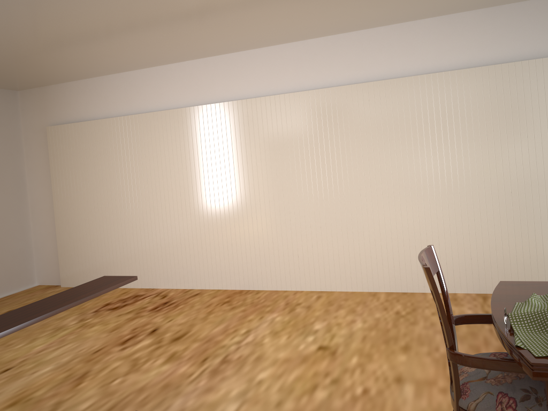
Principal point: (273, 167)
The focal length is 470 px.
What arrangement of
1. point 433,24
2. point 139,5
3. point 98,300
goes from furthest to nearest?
point 98,300 → point 433,24 → point 139,5

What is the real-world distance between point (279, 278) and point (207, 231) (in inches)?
36.0

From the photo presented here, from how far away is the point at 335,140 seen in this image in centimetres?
449

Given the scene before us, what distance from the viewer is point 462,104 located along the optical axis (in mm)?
4093

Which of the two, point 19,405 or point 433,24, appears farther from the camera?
point 433,24

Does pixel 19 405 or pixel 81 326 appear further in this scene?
pixel 81 326

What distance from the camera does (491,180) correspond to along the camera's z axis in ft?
13.3

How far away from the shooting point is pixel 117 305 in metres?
4.70

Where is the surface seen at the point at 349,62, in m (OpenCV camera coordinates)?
(0.71, -1.00, 4.48)

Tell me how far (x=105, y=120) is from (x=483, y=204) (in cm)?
405

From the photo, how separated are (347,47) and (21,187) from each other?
169 inches

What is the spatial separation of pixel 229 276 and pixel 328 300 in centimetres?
116

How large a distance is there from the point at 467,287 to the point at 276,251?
1791 millimetres

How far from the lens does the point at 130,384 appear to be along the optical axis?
9.59ft

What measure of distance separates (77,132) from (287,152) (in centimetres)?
260

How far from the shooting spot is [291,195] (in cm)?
467

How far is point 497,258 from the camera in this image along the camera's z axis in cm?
405

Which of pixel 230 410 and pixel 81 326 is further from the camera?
pixel 81 326

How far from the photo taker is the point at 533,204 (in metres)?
3.93

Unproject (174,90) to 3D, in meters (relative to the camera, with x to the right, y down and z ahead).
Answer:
(-1.08, -0.84, 5.15)

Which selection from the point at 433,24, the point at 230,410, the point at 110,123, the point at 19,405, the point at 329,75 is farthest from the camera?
the point at 110,123

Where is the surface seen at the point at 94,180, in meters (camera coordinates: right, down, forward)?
(-2.09, 0.14, 5.49)

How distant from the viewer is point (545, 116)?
3.88 m
